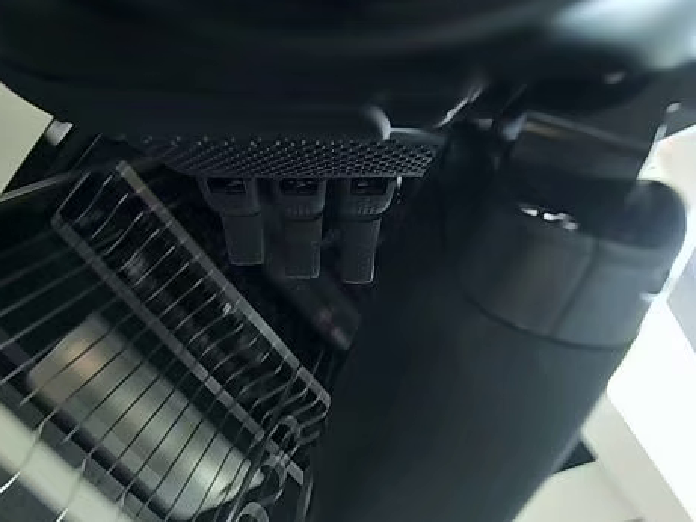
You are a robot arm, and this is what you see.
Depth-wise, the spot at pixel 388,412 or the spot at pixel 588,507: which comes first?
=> The spot at pixel 388,412.
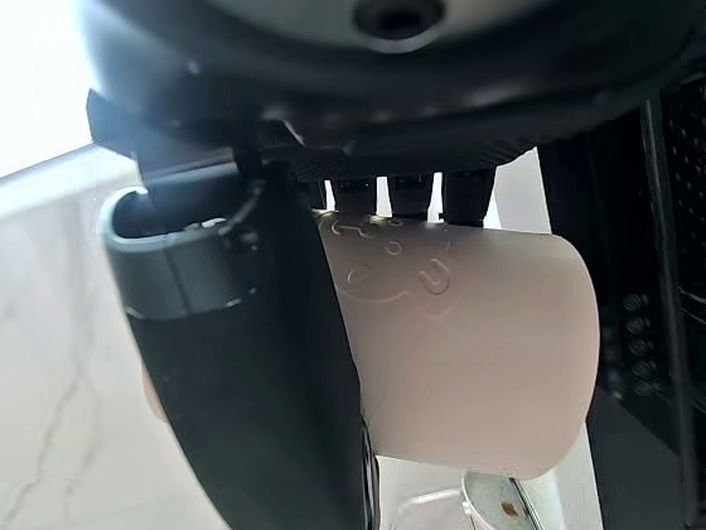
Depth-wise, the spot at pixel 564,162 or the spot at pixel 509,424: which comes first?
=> The spot at pixel 509,424.
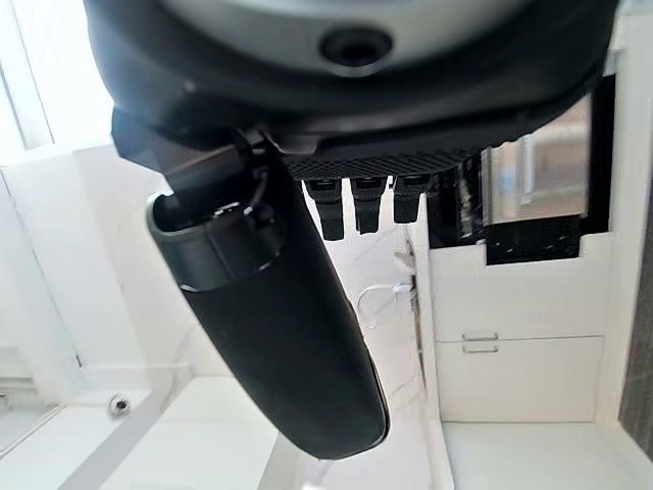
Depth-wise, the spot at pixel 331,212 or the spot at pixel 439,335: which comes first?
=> The spot at pixel 331,212.
